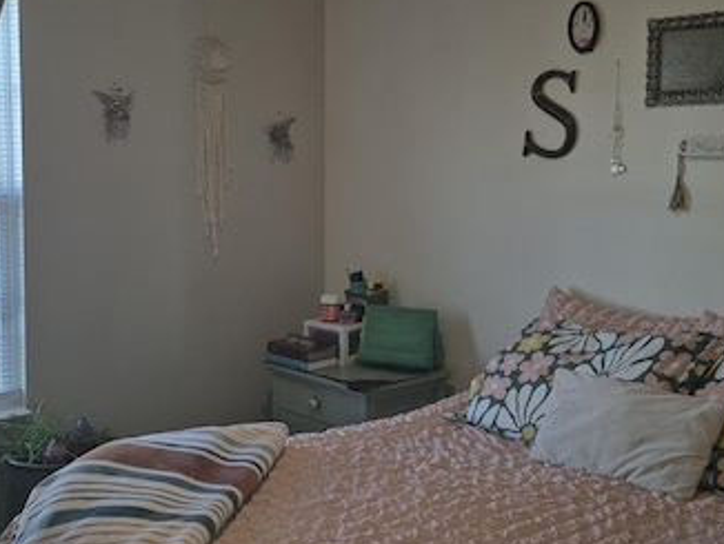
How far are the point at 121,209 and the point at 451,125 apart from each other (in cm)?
130

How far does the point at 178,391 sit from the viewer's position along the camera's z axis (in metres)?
3.73

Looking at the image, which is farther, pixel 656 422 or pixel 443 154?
pixel 443 154

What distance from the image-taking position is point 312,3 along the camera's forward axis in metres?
3.97

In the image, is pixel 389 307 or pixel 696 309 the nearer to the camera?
pixel 696 309

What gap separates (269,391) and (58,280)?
3.63 feet

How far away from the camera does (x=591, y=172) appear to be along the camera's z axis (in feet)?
10.4

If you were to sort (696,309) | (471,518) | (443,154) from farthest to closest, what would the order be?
(443,154), (696,309), (471,518)

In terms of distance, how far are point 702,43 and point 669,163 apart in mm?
384

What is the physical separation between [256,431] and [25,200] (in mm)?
1254

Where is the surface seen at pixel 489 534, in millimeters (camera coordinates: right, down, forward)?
(281, 576, 2151)

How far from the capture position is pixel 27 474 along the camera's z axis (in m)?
3.08

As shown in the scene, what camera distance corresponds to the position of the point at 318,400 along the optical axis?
3569 mm

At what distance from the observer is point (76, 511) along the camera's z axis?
6.80ft

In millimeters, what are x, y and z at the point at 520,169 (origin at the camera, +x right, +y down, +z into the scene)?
(574, -373, 3385)

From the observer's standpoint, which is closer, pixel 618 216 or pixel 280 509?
pixel 280 509

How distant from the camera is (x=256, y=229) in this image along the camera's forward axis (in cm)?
389

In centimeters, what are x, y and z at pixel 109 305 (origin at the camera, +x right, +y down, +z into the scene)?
(-94, 12, 348)

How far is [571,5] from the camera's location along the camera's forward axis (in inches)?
125

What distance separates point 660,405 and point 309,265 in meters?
1.95

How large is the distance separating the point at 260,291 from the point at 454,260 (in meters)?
0.85

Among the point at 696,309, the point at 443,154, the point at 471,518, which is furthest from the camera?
the point at 443,154

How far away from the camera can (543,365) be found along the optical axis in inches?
112
